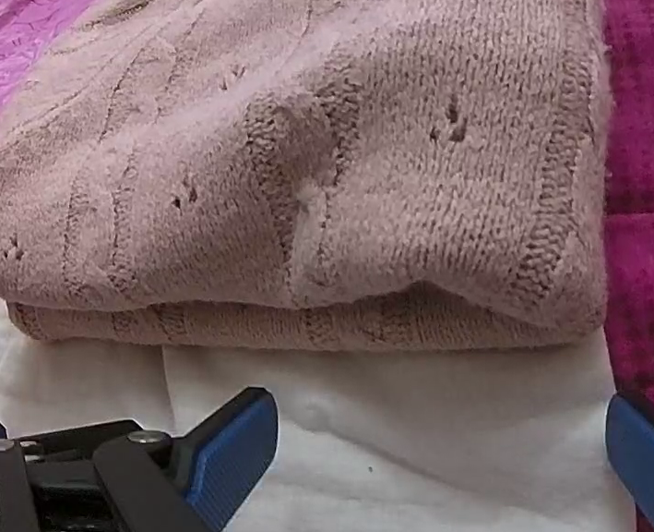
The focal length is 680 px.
Between the point at column 204, row 250 and the point at column 442, row 146, the more distant from the lens is the point at column 204, row 250.
The estimated depth of the point at column 329, row 210 from the camera is 17 cm.
The point at column 380, row 228 lies at roughly 15 cm from the camera.
distance from the point at column 361, row 491 to the point at column 329, row 210 is roughly 8 cm
The z-distance from the camera to the point at column 361, row 491 is 18 cm.
The point at column 32, row 302 sits deeper in the scene than the point at column 360, row 530, by 4 cm.
